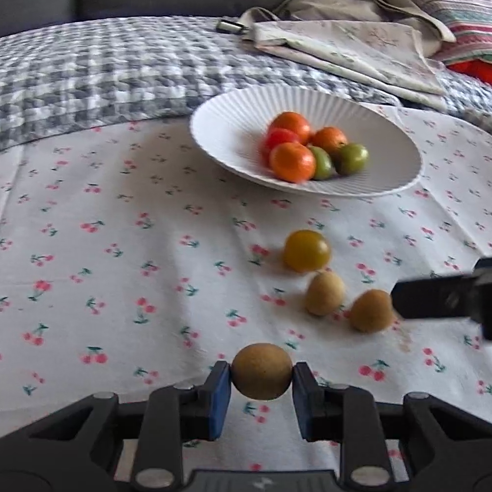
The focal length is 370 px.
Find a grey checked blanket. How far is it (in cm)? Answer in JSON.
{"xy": [70, 77], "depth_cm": 33.1}
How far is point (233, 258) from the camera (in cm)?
24.9
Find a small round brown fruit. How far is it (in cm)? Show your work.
Location: (261, 370)
Opposite edges: (261, 343), (261, 400)
Size in the image = 400 - 343 = 57 px
Real size: about 2.3 cm
Depth = focal length * real size / size in the image = 370 * 2.3 / 57 = 14.9 cm
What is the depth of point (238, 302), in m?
0.23
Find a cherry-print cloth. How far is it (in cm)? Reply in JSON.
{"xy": [70, 274], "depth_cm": 22.6}
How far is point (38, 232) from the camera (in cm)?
24.6
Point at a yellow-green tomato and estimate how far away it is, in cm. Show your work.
Location: (307, 250)
Opposite edges: (281, 256), (329, 245)
Size in the image = sqrt((329 - 281)^2 + (256 - 245)^2) = 49 px
Real size: about 3.3 cm
Depth = focal length * real size / size in the image = 370 * 3.3 / 49 = 24.9 cm
